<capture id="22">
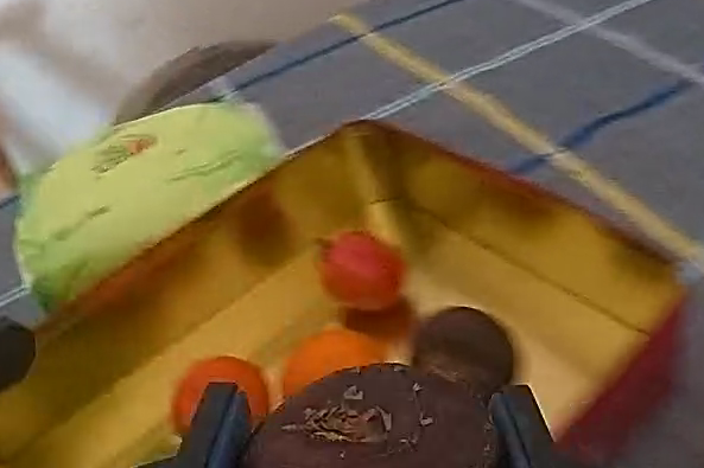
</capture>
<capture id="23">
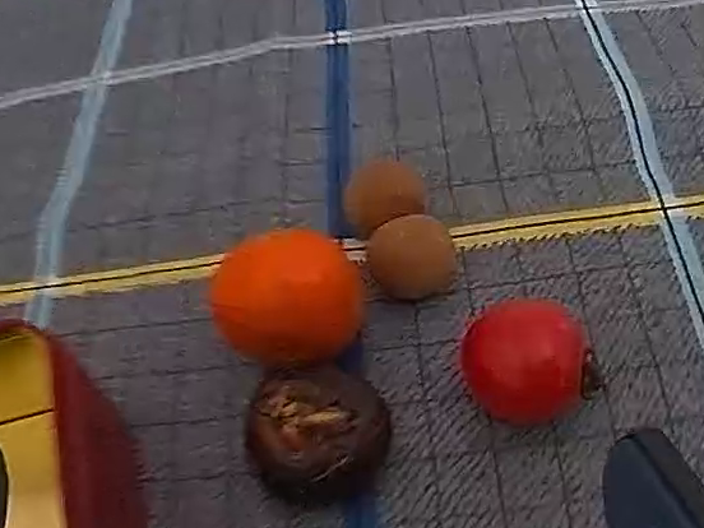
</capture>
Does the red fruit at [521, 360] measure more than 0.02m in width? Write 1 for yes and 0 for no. 1
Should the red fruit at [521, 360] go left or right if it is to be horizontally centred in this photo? Left.
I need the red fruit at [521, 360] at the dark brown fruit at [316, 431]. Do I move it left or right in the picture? Left.
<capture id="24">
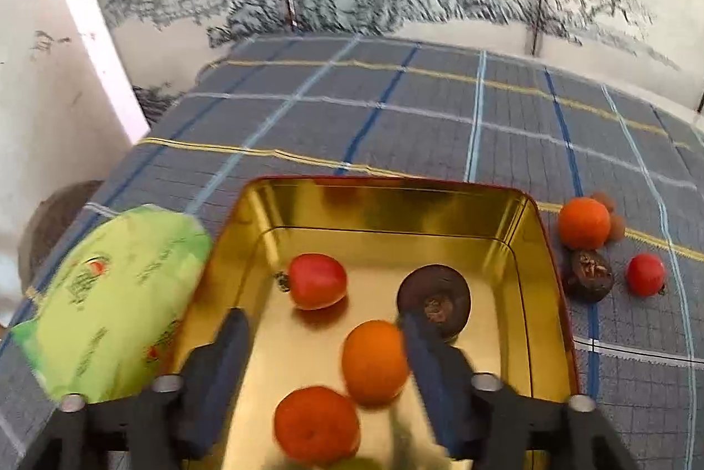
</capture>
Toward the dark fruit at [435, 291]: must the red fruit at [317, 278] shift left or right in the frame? Right.
